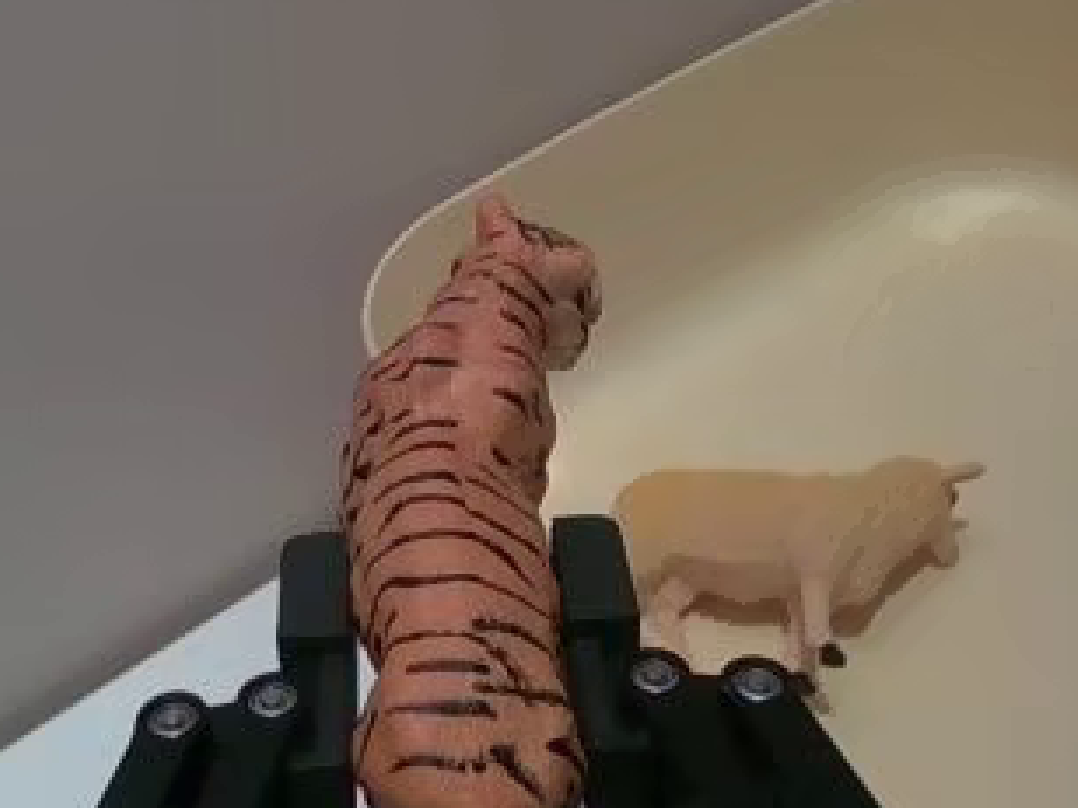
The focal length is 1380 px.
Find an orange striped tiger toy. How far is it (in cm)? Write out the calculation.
Location: (456, 561)
Endpoints: (343, 527), (546, 534)
Size in the image = √((546 − 343)² + (534 − 527)²) = 203 px
Real size ≈ 2.4 cm
Depth = focal length × real size / size in the image = 1380 × 2.4 / 203 = 16.3 cm
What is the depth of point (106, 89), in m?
0.28
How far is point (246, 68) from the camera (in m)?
0.30
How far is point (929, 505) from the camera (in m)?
0.32
